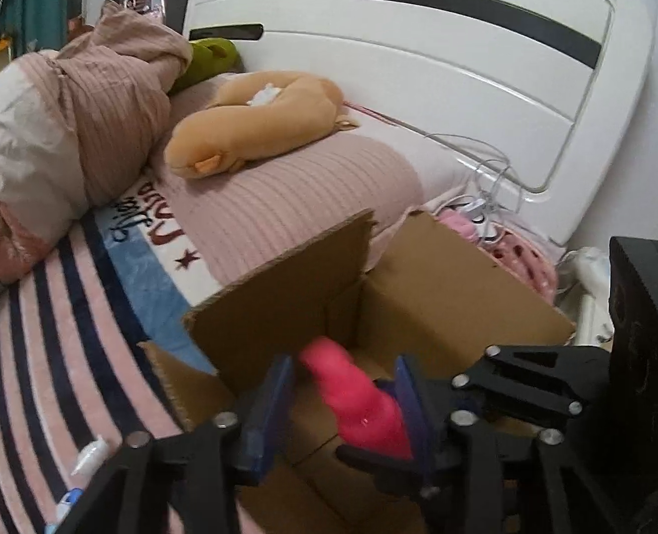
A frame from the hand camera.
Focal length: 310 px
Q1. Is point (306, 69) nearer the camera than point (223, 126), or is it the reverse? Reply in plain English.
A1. Should be point (223, 126).

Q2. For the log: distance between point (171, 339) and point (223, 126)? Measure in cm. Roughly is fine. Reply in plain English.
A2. Around 29 centimeters.

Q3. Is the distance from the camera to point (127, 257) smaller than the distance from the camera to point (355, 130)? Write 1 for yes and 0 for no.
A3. 1

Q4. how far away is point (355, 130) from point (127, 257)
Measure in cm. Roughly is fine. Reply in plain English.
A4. ~42 centimeters

